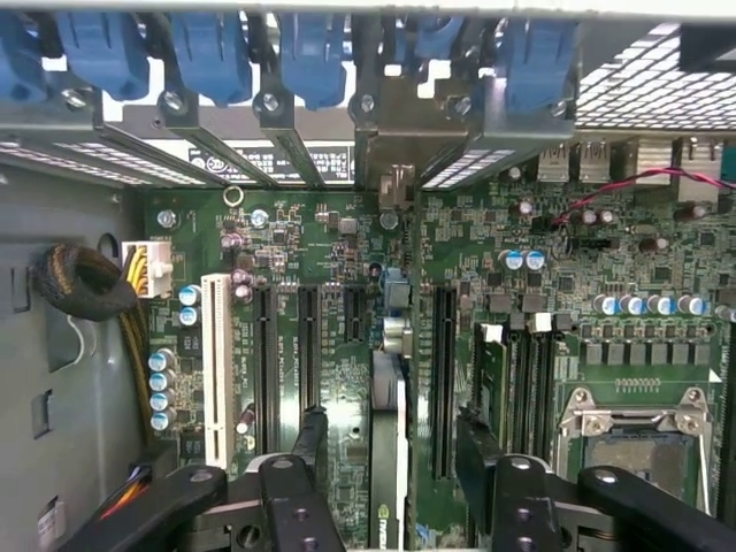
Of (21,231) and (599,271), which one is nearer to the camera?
(21,231)

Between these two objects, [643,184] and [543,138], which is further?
[643,184]

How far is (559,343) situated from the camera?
212 mm

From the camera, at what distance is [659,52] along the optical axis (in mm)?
101

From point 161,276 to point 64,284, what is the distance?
5.2 cm

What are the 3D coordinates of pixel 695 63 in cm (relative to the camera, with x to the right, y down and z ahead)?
(5.7, -3.8, 7.8)

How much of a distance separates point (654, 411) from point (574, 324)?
5.6 centimetres

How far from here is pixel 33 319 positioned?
0.145 m

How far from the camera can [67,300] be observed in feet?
0.467

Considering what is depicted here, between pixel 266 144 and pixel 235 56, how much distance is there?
0.037 metres

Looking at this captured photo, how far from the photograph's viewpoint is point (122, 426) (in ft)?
0.642

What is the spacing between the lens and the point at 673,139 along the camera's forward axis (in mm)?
177

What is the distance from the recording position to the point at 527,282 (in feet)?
0.687

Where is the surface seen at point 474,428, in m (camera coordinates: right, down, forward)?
(0.030, 0.042, 0.128)

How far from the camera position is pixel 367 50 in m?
0.092

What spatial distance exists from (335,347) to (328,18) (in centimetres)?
15.2

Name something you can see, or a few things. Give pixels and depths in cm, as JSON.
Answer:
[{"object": "green motherboard", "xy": [345, 323], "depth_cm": 20.7}, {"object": "gpu", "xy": [390, 447], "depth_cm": 14.0}]
